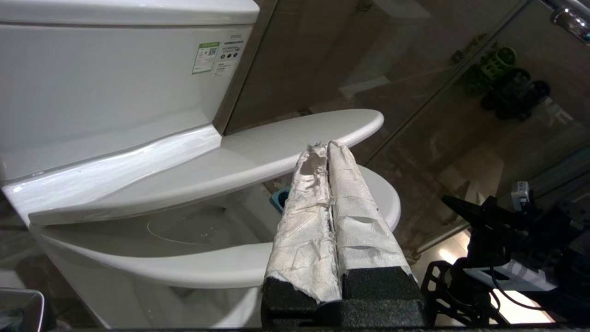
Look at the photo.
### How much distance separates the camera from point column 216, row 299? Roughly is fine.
68 centimetres

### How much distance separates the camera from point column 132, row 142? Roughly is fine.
60 centimetres

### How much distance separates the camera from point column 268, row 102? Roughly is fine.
132 centimetres

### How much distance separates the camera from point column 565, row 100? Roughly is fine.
116 centimetres

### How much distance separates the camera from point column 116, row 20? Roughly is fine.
39 centimetres

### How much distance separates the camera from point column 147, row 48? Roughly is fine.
45 centimetres

